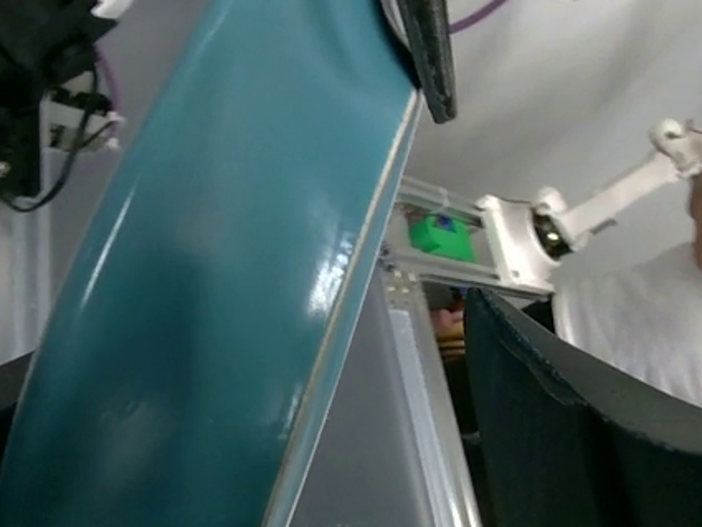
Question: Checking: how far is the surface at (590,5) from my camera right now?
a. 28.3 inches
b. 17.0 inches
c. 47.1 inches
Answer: c.

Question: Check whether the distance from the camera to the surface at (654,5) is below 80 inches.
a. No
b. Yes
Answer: b.

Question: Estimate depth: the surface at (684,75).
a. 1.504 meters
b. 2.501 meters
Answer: a.

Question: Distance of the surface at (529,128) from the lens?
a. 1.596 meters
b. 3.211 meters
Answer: a.

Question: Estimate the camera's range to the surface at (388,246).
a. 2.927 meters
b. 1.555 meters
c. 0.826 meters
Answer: c.

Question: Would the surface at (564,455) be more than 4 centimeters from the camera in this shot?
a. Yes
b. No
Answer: a.

